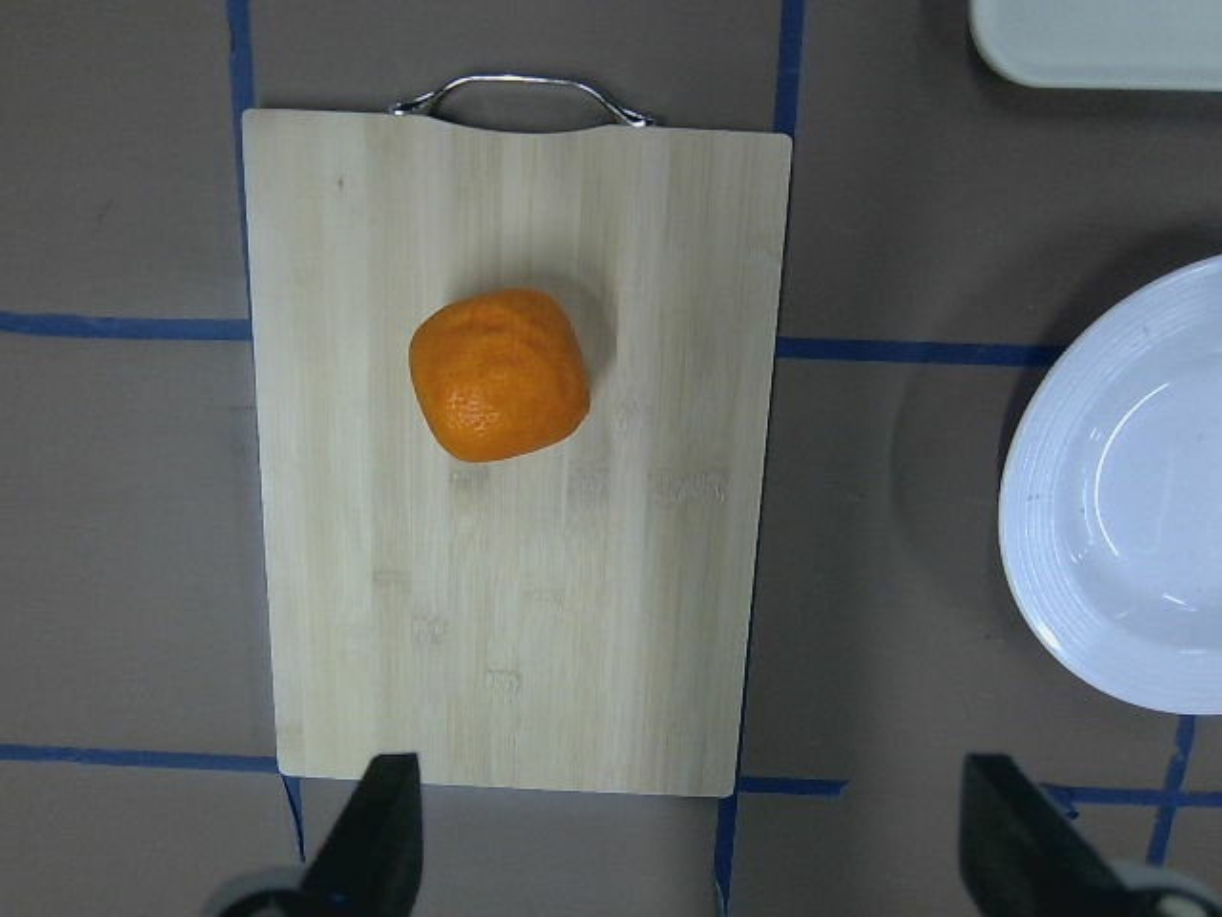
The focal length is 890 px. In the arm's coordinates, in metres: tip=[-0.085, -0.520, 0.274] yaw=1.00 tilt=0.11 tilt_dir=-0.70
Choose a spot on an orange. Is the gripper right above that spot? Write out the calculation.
Orange: at (493, 358)
Going straight down, the gripper lands at: (652, 458)
Offset right in the image ≈ -0.063 m
Offset up in the image ≈ 0.057 m
Image right, in the arm's axes = (cos(yaw), sin(yaw)) = (cos(1.00), sin(1.00)) = (0.540, 0.841)
Image up, in the arm's axes = (-sin(yaw), cos(yaw)) = (-0.841, 0.540)
Move = offset right × image right + offset up × image up = -0.063 × (0.540, 0.841) + 0.057 × (-0.841, 0.540) = (-0.082, -0.022) m
Goal = tip + move = (-0.085, -0.520) + (-0.082, -0.022) = (-0.167, -0.542) m
Length of the move = √((-0.082)² + (-0.022)²) = 0.085 m
Lined up (within 0.02 m)? 0.085 ≥ 0.02, so no
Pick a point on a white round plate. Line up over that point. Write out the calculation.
White round plate: at (1110, 516)
Going straight down, the gripper lands at: (652, 458)
Offset right in the image ≈ 0.221 m
Offset up in the image ≈ -0.034 m
Image right, in the arm's axes = (cos(yaw), sin(yaw)) = (cos(1.00), sin(1.00)) = (0.540, 0.841)
Image up, in the arm's axes = (-sin(yaw), cos(yaw)) = (-0.841, 0.540)
Move = offset right × image right + offset up × image up = 0.221 × (0.540, 0.841) + (-0.034) × (-0.841, 0.540) = (0.148, 0.168) m
Goal = tip + move = (-0.085, -0.520) + (0.148, 0.168) = (0.063, -0.352) m
Length of the move = √(0.148² + 0.168²) = 0.224 m
Already lined up (within 0.02 m)? 0.224 ≥ 0.02, so no
